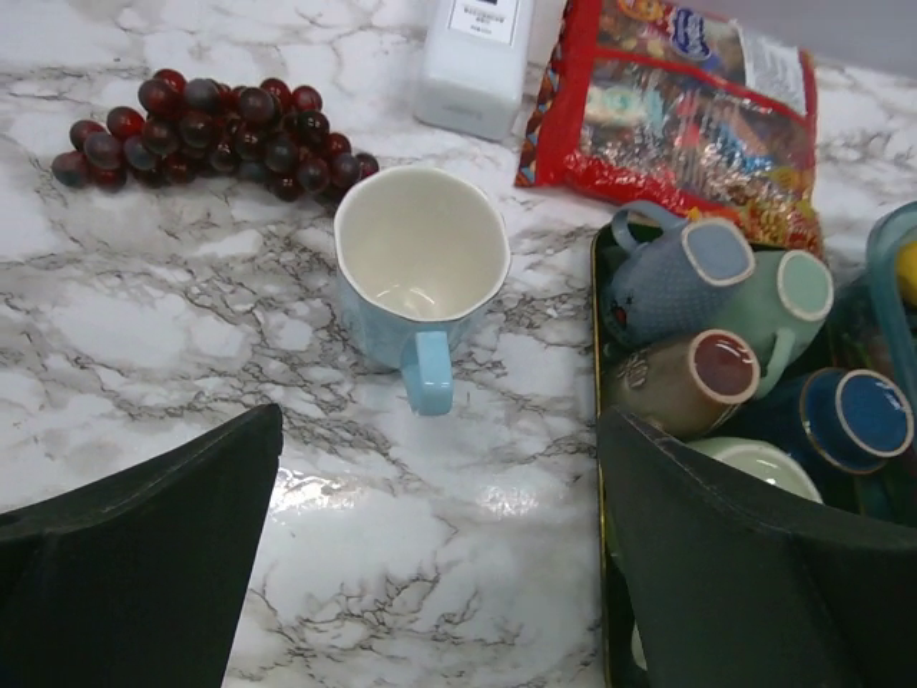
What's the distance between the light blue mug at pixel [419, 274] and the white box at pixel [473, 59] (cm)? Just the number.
18.4

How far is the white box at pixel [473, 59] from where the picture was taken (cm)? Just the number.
38.9

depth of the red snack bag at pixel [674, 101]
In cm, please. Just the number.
41.9

